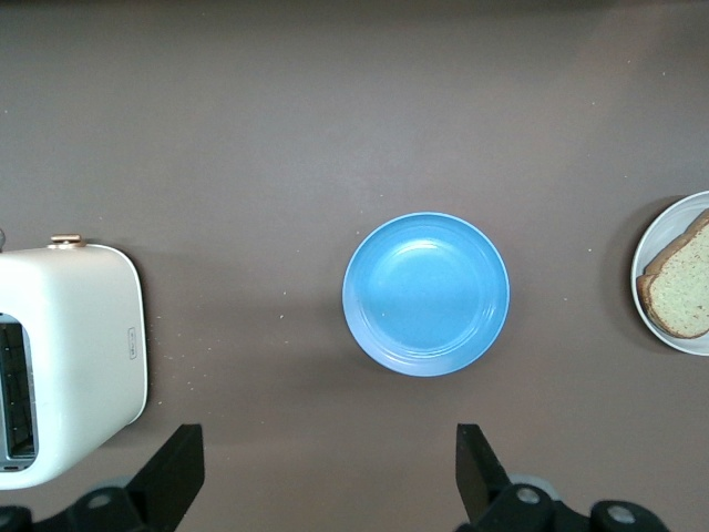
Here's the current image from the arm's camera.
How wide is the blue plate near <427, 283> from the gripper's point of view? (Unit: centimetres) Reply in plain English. Side to side, the width of the blue plate near <427, 283> is about 19.8 centimetres.
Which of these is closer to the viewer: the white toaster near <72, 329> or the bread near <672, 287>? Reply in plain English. Between the white toaster near <72, 329> and the bread near <672, 287>, the one that comes first in depth is the white toaster.
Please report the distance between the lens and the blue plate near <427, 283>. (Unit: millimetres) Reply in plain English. The estimated depth of the blue plate near <427, 283> from the camera is 527 millimetres.
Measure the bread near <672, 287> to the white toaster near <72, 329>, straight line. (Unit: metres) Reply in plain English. The vector from the bread near <672, 287> to the white toaster near <72, 329> has a length of 0.654 metres.
